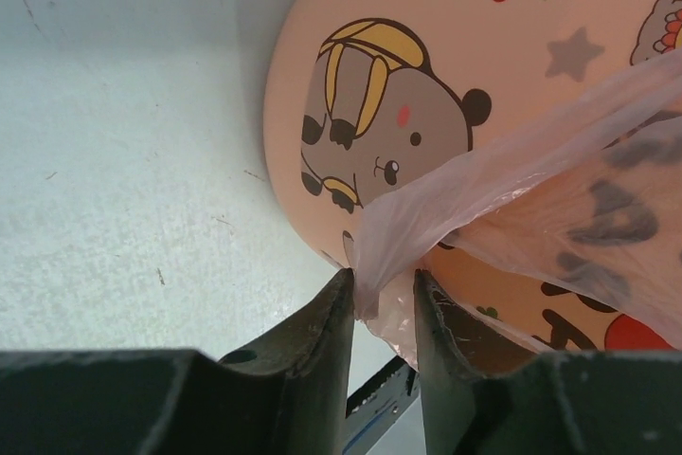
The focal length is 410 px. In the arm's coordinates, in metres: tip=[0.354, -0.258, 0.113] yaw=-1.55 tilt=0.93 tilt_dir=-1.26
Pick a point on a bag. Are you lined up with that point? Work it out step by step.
Bag: at (615, 203)
Where the gripper would land if it went straight down: (220, 189)
Error right in the picture ~ 0.013 m
Error up in the picture ~ 0.051 m (measured parallel to the ground, though from here the point appears below the landing spot)
Picture right, in the arm's axes = (cos(yaw), sin(yaw)) = (cos(-1.55), sin(-1.55)) = (0.021, -1.000)
Picture up, in the arm's axes = (-sin(yaw), cos(yaw)) = (1.000, 0.021)
Move = error right * picture right + error up * picture up = 0.013 * (0.021, -1.000) + 0.051 * (1.000, 0.021) = (0.051, -0.012) m
Target = tip + move = (0.354, -0.258) + (0.051, -0.012) = (0.405, -0.270) m
Length of the move = sqrt(0.051**2 + (-0.012)**2) = 0.052 m
Lined up (within 0.02 m)? 0.052 >= 0.02, so no
